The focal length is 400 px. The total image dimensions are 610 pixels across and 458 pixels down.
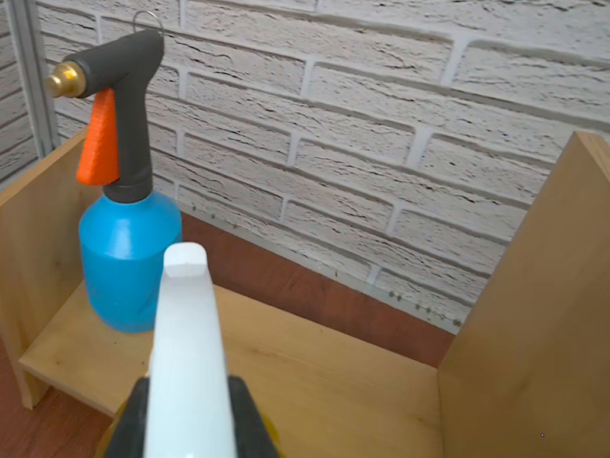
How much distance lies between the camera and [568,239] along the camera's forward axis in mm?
257

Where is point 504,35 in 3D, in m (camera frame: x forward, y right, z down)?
(0.407, 0.172, -0.166)

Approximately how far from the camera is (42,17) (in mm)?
533

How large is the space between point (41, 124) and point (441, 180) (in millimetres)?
664

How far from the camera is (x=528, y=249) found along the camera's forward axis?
0.296 m

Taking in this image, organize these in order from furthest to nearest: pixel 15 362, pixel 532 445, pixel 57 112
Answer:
pixel 57 112 → pixel 15 362 → pixel 532 445

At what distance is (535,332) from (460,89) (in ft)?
0.824

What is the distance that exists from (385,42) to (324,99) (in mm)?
87

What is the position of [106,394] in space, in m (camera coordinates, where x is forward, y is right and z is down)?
(0.318, -0.165, 0.130)

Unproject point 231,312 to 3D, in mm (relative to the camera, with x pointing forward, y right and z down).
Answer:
(405, -77, 77)

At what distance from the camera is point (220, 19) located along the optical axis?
460mm

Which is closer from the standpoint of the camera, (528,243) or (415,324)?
(528,243)

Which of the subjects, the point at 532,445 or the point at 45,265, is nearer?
the point at 532,445

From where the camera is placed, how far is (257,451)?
0.248 ft

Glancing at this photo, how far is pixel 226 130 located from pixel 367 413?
355 millimetres

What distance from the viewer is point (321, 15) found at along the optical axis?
0.432 meters

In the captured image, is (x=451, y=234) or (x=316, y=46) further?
(x=451, y=234)

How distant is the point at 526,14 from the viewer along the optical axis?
0.395 metres

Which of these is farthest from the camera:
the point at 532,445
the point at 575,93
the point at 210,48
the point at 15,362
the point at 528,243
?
the point at 210,48

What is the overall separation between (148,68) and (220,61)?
0.252 m

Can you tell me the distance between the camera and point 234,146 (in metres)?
0.558

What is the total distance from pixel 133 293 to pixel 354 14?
0.341 m

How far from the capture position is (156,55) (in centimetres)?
26.5
